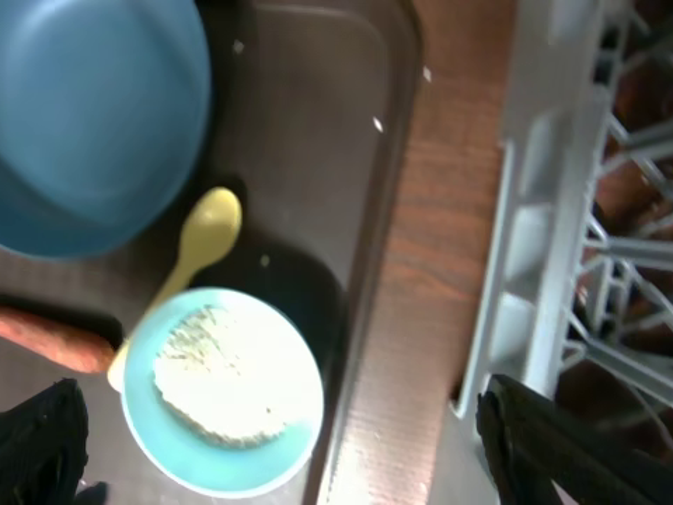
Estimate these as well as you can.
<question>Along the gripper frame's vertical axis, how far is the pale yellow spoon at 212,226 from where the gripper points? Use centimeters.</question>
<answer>The gripper should go 3.5 centimeters down.</answer>
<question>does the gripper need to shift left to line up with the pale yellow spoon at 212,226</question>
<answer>Yes.</answer>
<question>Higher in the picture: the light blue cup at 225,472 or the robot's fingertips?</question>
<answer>The robot's fingertips are higher in the picture.</answer>
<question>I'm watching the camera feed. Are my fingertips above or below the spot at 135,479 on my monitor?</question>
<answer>In the photo, the fingertips are above the spot at 135,479.</answer>
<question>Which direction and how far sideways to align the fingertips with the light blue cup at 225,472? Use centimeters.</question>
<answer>Looks like 3.1 centimeters left.</answer>
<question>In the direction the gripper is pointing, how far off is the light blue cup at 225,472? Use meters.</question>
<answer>Estimated 0.122 meters.</answer>
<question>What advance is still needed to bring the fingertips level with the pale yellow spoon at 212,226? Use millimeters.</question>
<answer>Looks like 198 millimeters.</answer>
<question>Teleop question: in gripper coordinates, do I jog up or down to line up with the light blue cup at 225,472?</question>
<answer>Move down.</answer>
